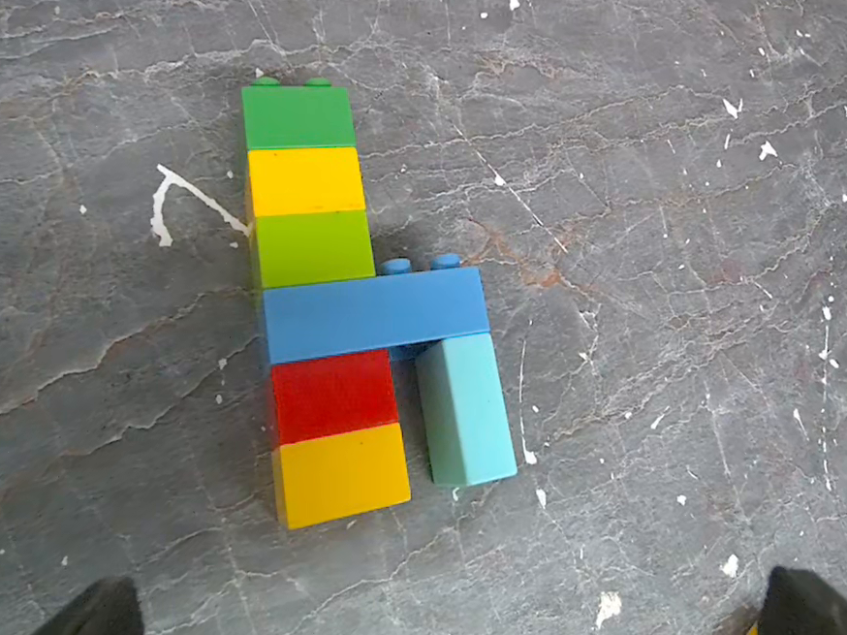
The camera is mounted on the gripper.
[request] Tell me how far into the scene the blue brick near (x=457, y=368) sits, measured from the camera. No need to be exact.
[reply] 7 inches
